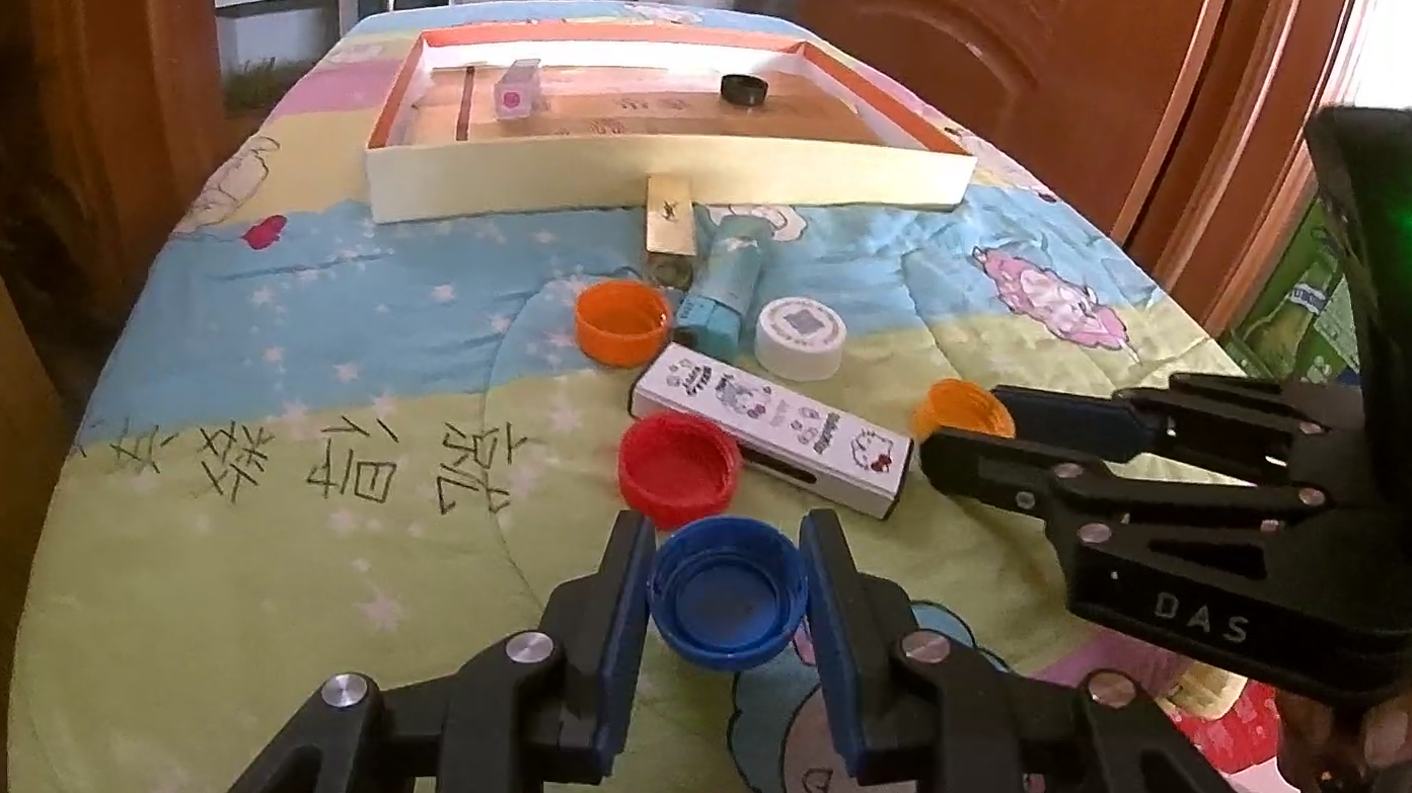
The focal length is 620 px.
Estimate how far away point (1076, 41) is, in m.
0.584
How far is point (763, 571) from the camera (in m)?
0.112
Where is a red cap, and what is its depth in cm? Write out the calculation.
Position in the image: (678, 467)
Edges: (618, 461), (737, 485)
Apparent span = √((737 − 618)² + (485 − 461)²) = 121 px
Actual span ≈ 3.0 cm
Depth = focal length × actual span ÷ apparent span = 620 × 3.0 ÷ 121 = 15.4 cm
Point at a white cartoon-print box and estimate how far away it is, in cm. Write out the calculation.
Position in the image: (772, 425)
Edges: (644, 376), (902, 483)
Apparent span = √((902 − 644)² + (483 − 376)²) = 279 px
Actual span ≈ 7.6 cm
Depth = focal length × actual span ÷ apparent span = 620 × 7.6 ÷ 279 = 16.9 cm
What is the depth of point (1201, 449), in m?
0.148
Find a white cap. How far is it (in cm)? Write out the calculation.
Position in the image: (800, 336)
Edges: (755, 330), (844, 350)
Apparent span = √((844 − 755)² + (350 − 330)²) = 91 px
Actual span ≈ 2.9 cm
Depth = focal length × actual span ÷ apparent span = 620 × 2.9 ÷ 91 = 19.8 cm
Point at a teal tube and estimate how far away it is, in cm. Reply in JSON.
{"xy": [731, 284], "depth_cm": 21.4}
